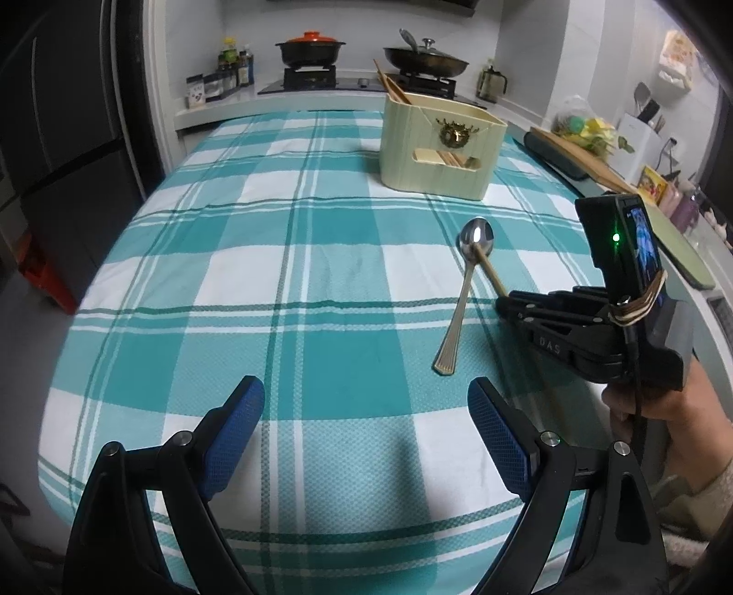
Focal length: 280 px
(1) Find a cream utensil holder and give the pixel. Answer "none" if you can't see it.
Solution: [439, 142]
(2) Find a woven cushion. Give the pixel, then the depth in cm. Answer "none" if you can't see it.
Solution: none
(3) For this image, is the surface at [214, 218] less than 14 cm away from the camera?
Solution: No
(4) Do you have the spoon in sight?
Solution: Yes
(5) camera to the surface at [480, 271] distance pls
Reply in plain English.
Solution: About 27.0 cm from the camera.
